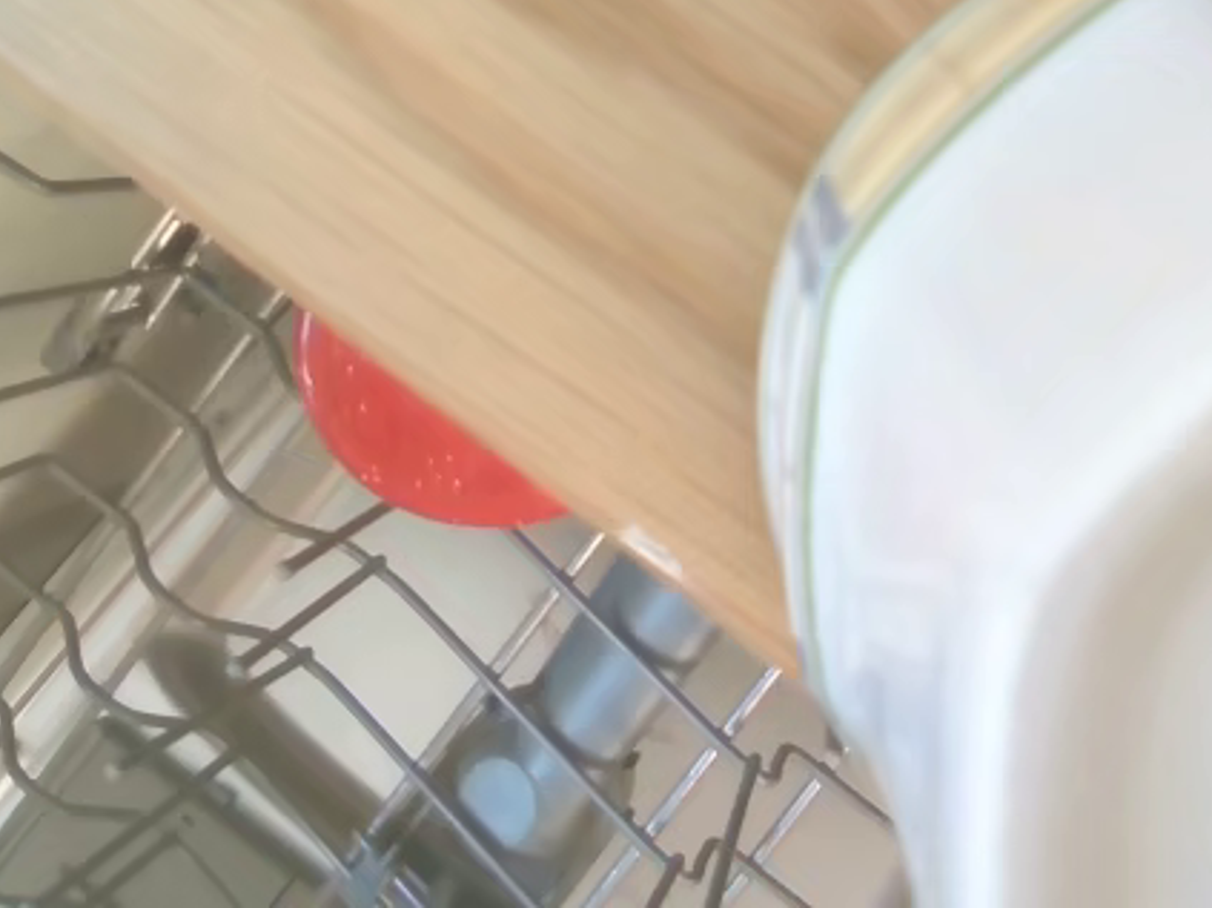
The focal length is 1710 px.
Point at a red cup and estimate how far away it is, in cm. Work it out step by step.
Location: (382, 433)
Edges: (298, 370), (508, 529)
Size in pixels = √((508 − 298)² + (529 − 370)²) = 263 px
True size ≈ 5.4 cm
Depth = focal length × true size / size in pixels = 1710 × 5.4 / 263 = 35.1 cm
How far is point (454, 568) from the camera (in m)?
0.448
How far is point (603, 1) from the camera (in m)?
0.148
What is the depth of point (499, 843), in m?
0.440
